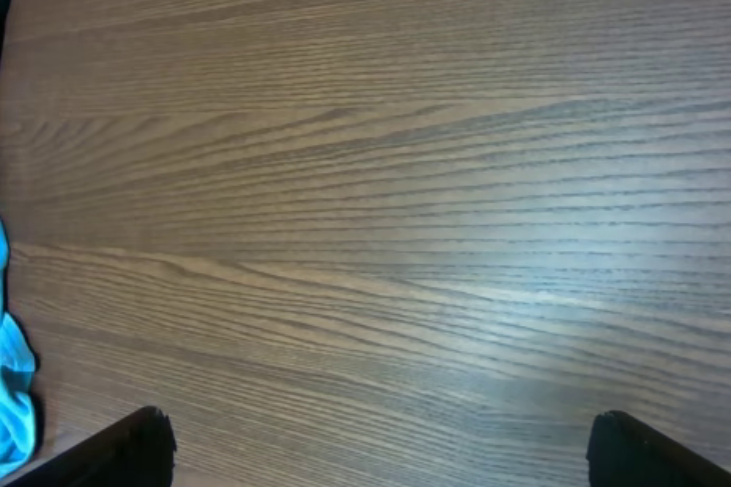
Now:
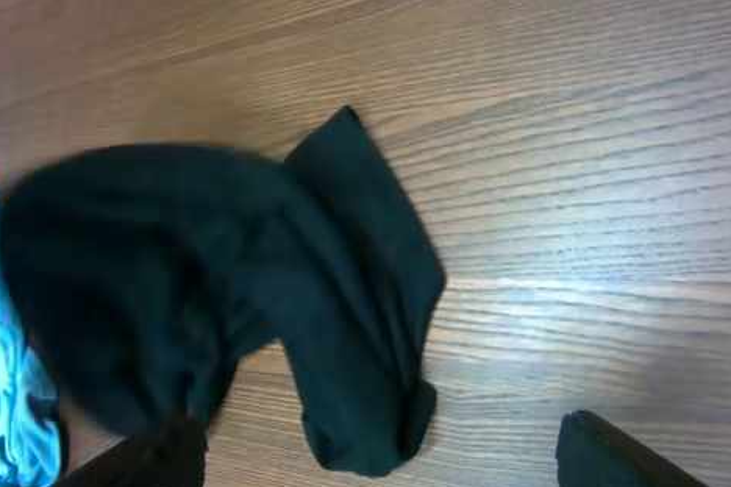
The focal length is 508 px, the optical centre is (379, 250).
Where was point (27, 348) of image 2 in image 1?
[5, 314]
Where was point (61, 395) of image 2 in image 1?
[39, 368]
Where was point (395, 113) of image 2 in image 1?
[440, 102]
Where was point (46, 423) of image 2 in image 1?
[19, 398]
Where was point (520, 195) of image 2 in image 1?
[571, 207]
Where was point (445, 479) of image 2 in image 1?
out of view
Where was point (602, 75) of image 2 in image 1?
[673, 87]
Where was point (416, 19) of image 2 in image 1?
[471, 2]
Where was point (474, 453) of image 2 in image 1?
[494, 474]
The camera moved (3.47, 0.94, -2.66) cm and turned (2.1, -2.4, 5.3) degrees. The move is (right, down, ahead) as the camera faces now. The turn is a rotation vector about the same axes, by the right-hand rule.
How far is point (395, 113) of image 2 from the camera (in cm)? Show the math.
In image 1: (440, 102)
Lens distortion: small
Without the rotation = (440, 102) rotated by (-2.1, 2.4, -5.3) degrees = (448, 115)
Shift in x = 448 - 395 = 53 px
Pixels from centre = 448 - 379 = 69 px
Depth = (focal length × move right - pixels from centre × move ahead) / shift = (508 × 3.47 - 69 × (-2.66)) / 53 = (1762.76 - (-183.54)) / 53 = 1946.3 / 53 = 36.7 cm
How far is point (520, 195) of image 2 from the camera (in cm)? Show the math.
In image 1: (571, 207)
Lens distortion: small
Without the rotation = (571, 207) rotated by (-2.1, 2.4, -5.3) degrees = (591, 206)
Shift in x = 591 - 520 = 71 px
Pixels from centre = 591 - 379 = 212 px
Depth = (focal length × move right - pixels from centre × move ahead) / shift = (508 × 3.47 - 212 × (-2.66)) / 71 = (1762.76 - (-563.92)) / 71 = 2326.68 / 71 = 32.8 cm
